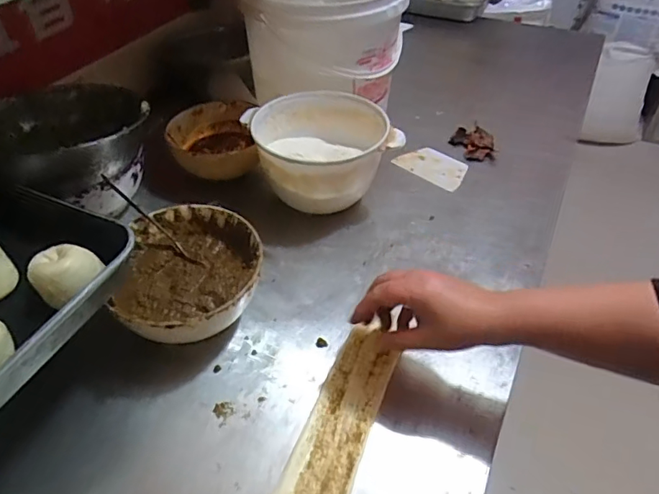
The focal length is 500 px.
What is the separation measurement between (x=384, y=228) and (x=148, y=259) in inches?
12.36

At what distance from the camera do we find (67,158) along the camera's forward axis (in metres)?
0.55

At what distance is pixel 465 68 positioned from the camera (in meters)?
1.26

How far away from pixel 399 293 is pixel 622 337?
0.603 ft

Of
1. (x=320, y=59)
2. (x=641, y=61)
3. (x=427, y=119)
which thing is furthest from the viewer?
(x=641, y=61)

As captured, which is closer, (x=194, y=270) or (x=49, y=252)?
(x=49, y=252)

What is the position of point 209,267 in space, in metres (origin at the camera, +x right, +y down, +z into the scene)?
(-0.137, 0.023, 0.565)

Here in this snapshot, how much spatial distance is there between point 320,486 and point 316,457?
1.05 inches

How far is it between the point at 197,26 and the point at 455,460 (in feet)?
3.26

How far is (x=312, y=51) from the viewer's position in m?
0.73

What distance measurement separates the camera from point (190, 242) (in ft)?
1.97

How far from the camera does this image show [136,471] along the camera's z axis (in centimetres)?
44.0

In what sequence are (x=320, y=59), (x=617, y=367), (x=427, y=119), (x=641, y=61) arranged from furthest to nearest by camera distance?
(x=641, y=61) > (x=427, y=119) > (x=320, y=59) > (x=617, y=367)

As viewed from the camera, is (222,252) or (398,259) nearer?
(222,252)

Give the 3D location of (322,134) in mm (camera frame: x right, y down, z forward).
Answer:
(-12, -169, 753)

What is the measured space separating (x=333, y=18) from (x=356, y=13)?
0.111 feet

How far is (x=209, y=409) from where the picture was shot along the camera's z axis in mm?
481

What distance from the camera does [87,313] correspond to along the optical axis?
1.453 feet

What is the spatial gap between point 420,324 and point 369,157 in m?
0.26

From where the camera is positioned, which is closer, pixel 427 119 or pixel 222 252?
pixel 222 252

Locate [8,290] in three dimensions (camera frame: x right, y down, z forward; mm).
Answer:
(-311, 42, 470)

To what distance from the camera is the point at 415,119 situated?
36.13 inches

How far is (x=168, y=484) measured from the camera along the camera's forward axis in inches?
17.16
